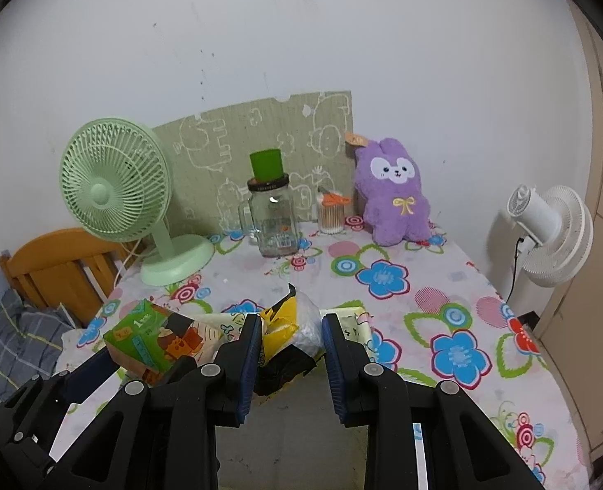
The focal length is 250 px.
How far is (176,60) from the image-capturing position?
14.79 inches

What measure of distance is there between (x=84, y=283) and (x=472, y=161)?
3.945 ft

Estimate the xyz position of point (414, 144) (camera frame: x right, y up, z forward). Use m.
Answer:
(0.256, 0.229, 0.501)

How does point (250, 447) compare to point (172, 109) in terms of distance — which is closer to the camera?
point (250, 447)

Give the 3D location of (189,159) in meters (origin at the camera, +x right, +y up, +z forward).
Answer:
(-0.242, 0.188, 0.493)

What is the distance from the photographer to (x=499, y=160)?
513 millimetres

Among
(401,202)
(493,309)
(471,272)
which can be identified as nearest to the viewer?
(493,309)

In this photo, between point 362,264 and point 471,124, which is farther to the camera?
point 471,124

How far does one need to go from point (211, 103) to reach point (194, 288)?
36.7 centimetres

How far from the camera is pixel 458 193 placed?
561 millimetres

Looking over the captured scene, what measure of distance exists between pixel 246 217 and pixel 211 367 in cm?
51.8

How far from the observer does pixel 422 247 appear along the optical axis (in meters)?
0.428

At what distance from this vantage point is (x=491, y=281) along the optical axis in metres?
0.720

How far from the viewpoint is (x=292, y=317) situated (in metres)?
0.105

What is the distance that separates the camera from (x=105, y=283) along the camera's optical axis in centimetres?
59.7

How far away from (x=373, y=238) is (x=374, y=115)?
26.1 cm

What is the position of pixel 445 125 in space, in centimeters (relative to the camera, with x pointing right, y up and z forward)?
(33.6, 28.1, 47.6)

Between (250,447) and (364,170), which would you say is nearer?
(250,447)

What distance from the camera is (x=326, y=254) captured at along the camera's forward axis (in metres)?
0.448

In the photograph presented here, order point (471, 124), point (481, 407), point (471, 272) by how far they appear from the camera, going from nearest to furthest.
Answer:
point (481, 407) < point (471, 272) < point (471, 124)

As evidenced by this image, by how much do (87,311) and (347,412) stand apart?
1.001 meters

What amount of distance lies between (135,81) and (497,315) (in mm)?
787

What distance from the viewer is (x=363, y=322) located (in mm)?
184
